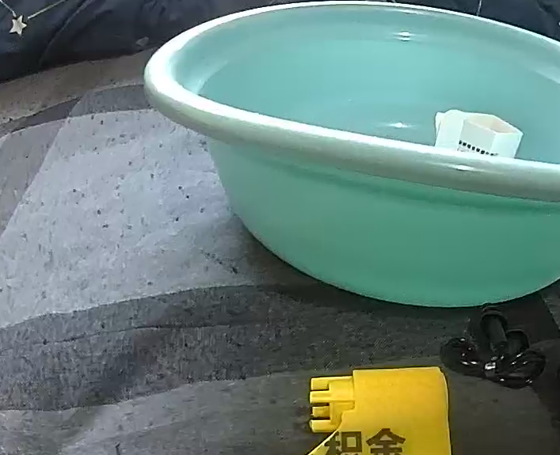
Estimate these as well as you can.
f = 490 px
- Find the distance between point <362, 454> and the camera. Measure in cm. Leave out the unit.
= 10.8
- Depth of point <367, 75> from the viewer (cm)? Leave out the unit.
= 34.0
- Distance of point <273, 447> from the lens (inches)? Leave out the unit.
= 6.0
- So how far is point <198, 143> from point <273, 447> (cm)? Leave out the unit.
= 23.8
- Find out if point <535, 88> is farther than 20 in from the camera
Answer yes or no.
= no
